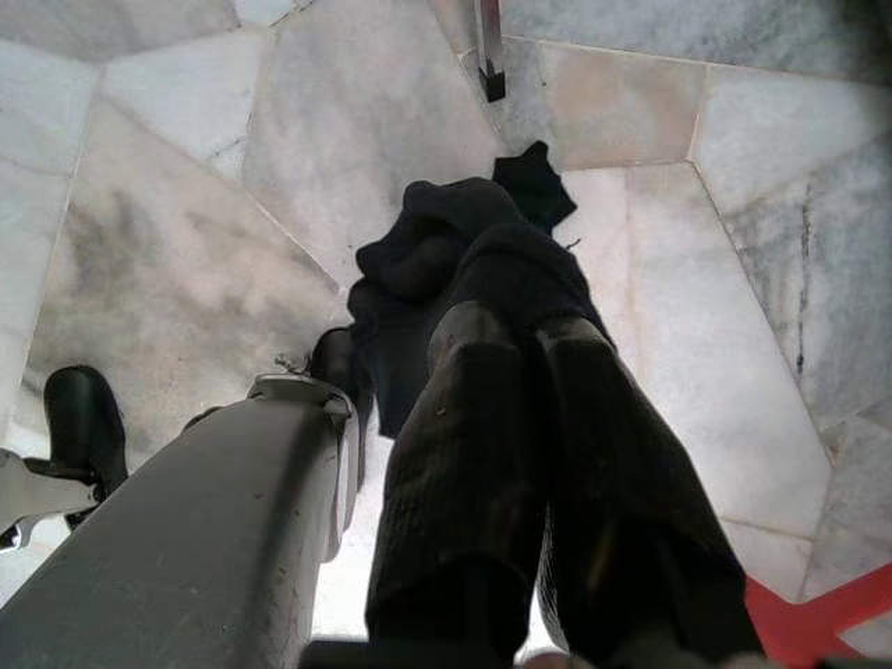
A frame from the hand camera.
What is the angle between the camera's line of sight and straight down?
~5°

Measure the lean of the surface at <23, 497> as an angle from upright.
~6°

